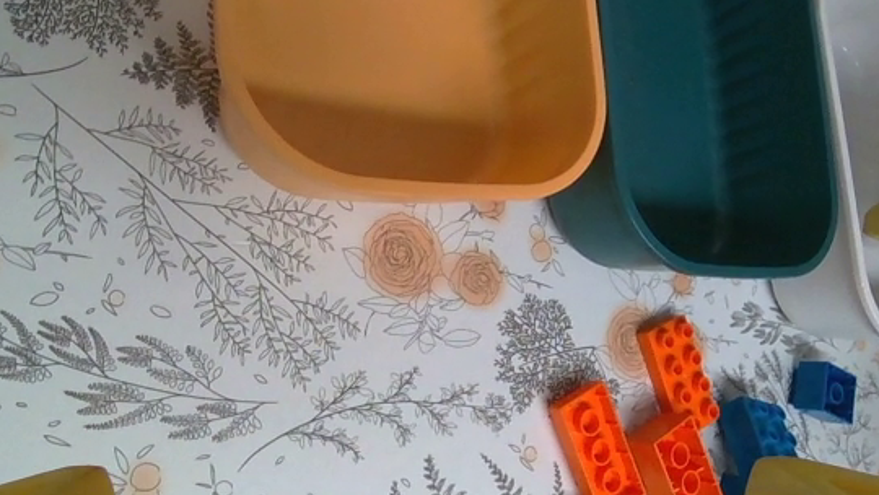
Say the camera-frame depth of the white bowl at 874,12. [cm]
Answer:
Estimated at 43.5 cm.
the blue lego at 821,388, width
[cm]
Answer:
That'd be about 3.8 cm.
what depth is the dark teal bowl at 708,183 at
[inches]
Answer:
That's 15.5 in.
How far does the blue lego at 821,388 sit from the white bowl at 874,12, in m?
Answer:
0.264 m
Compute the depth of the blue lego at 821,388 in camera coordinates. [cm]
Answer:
The depth is 39.1 cm.
